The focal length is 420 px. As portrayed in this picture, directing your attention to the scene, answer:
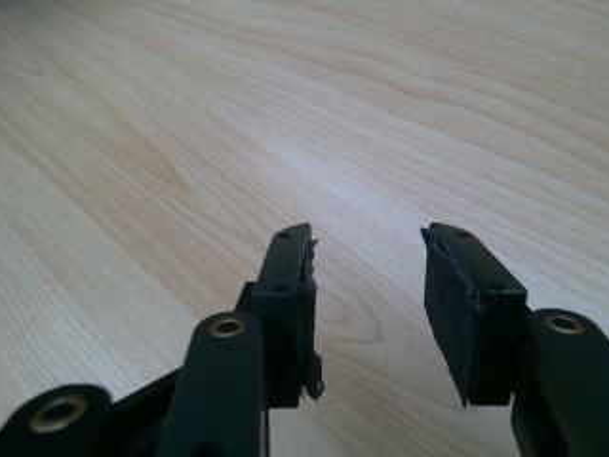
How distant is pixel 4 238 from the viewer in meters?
0.20

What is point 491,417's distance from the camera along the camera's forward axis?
12.6 centimetres

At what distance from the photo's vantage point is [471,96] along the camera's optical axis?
0.652ft

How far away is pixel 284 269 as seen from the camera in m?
0.08

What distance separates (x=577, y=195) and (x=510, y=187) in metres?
0.03

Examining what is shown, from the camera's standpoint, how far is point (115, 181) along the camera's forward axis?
0.21 m

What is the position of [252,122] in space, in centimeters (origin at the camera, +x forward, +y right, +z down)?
(21.3, -2.6, -5.4)

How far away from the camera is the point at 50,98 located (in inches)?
9.92

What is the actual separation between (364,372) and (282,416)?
0.101 feet

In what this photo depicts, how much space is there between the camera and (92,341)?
0.17 meters

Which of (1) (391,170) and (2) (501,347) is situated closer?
(2) (501,347)

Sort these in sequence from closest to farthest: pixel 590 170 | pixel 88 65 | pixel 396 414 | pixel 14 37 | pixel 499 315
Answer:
pixel 499 315 → pixel 396 414 → pixel 590 170 → pixel 88 65 → pixel 14 37

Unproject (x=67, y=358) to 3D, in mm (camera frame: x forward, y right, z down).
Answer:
(163, -89, 49)

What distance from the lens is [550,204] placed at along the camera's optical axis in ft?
0.53

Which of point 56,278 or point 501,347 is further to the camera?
point 56,278

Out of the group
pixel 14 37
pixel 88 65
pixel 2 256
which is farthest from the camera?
pixel 14 37

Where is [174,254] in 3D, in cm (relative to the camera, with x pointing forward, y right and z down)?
(18.0, -5.5, 1.1)

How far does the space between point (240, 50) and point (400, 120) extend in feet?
0.36

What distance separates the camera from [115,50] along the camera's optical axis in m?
0.27

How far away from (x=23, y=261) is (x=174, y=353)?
8.9cm

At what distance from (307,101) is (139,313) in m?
0.13

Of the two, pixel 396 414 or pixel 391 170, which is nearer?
pixel 396 414

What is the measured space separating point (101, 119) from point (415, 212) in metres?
0.18
